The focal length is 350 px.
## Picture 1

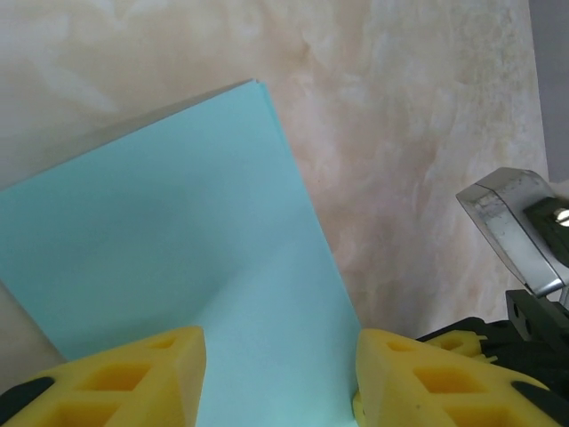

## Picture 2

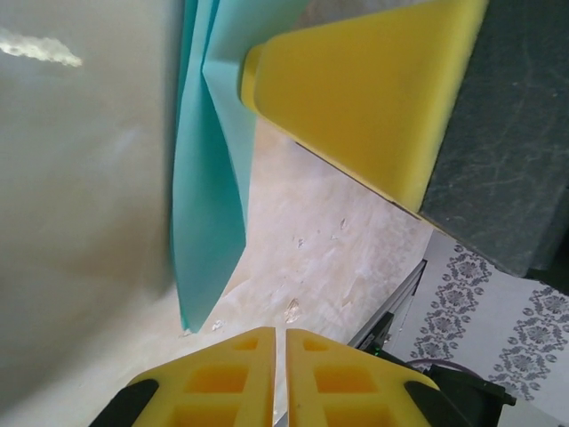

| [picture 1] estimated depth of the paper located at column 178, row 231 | 105 mm. |
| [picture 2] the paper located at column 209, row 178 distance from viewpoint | 97 mm. |
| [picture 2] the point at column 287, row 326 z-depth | 190 mm. |
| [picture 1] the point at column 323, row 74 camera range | 149 mm. |
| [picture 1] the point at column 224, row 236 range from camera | 116 mm. |
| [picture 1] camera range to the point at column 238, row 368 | 120 mm. |
